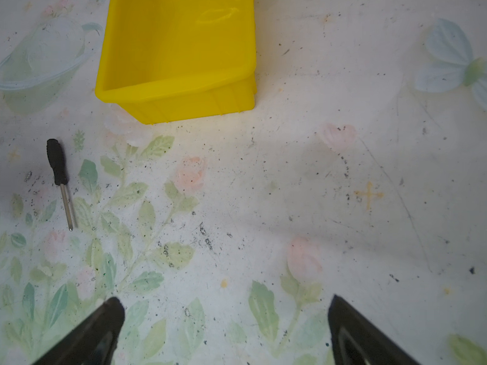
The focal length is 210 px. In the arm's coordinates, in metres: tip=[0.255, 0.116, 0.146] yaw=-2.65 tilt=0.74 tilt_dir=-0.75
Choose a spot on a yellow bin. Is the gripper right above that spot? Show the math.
Yellow bin: at (177, 65)
Where the gripper would land: (258, 266)
Gap right in the picture ≈ -0.106 m
Gap up in the picture ≈ 0.254 m
Picture right, in the arm's axes = (cos(yaw), sin(yaw)) = (cos(-2.65), sin(-2.65)) = (-0.882, -0.472)
Picture up, in the arm's axes = (-sin(yaw), cos(yaw)) = (0.472, -0.882)
Move = gap right × picture right + gap up × picture up = -0.106 × (-0.882, -0.472) + 0.254 × (0.472, -0.882) = (0.213, -0.174) m
Target = tip + move = (0.255, 0.116) + (0.213, -0.174) = (0.468, -0.058) m
Distance to move = √(0.213² + (-0.174)²) = 0.275 m
Lined up (within 0.02 m)? 0.275 ≥ 0.02, so no
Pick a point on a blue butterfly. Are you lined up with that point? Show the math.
Blue butterfly: at (457, 69)
Where the gripper would land: (258, 266)
Gap right in the picture ≈ 0.205 m
Gap up in the picture ≈ 0.181 m
Picture right, in the arm's axes = (cos(yaw), sin(yaw)) = (cos(-2.65), sin(-2.65)) = (-0.882, -0.472)
Picture up, in the arm's axes = (-sin(yaw), cos(yaw)) = (0.472, -0.882)
Move = gap right × picture right + gap up × picture up = 0.205 × (-0.882, -0.472) + 0.181 × (0.472, -0.882) = (-0.095, -0.256) m
Target = tip + move = (0.255, 0.116) + (-0.095, -0.256) = (0.160, -0.140) m
Distance to move = √((-0.095)² + (-0.256)²) = 0.273 m
Lined up (within 0.02 m)? 0.273 ≥ 0.02, so no
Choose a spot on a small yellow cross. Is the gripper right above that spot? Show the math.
Small yellow cross: at (368, 194)
Where the gripper would land: (258, 266)
Gap right in the picture ≈ 0.112 m
Gap up in the picture ≈ 0.067 m
Picture right, in the arm's axes = (cos(yaw), sin(yaw)) = (cos(-2.65), sin(-2.65)) = (-0.882, -0.472)
Picture up, in the arm's axes = (-sin(yaw), cos(yaw)) = (0.472, -0.882)
Move = gap right × picture right + gap up × picture up = 0.112 × (-0.882, -0.472) + 0.067 × (0.472, -0.882) = (-0.067, -0.112) m
Target = tip + move = (0.255, 0.116) + (-0.067, -0.112) = (0.188, 0.004) m
Distance to move = √((-0.067)² + (-0.112)²) = 0.131 m
Lined up (within 0.02 m)? 0.131 ≥ 0.02, so no
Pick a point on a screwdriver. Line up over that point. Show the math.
Screwdriver: at (54, 149)
Where the gripper would land: (258, 266)
Gap right in the picture ≈ -0.300 m
Gap up in the picture ≈ 0.152 m
Picture right, in the arm's axes = (cos(yaw), sin(yaw)) = (cos(-2.65), sin(-2.65)) = (-0.882, -0.472)
Picture up, in the arm's axes = (-sin(yaw), cos(yaw)) = (0.472, -0.882)
Move = gap right × picture right + gap up × picture up = -0.300 × (-0.882, -0.472) + 0.152 × (0.472, -0.882) = (0.336, 0.008) m
Target = tip + move = (0.255, 0.116) + (0.336, 0.008) = (0.591, 0.124) m
Distance to move = √(0.336² + 0.008²) = 0.336 m
Lined up before the move (within 0.02 m)? 0.336 ≥ 0.02, so no
